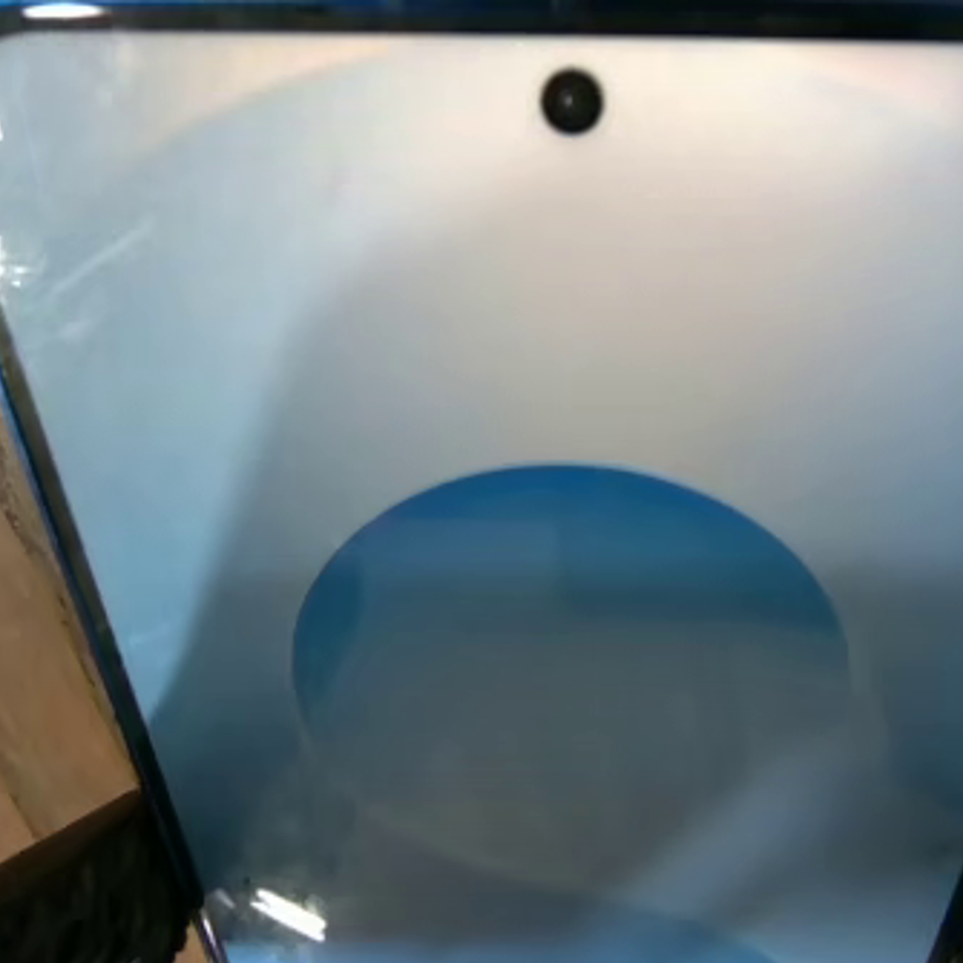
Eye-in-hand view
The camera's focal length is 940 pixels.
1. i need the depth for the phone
6.0 centimetres.
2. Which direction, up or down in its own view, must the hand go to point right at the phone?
Up.
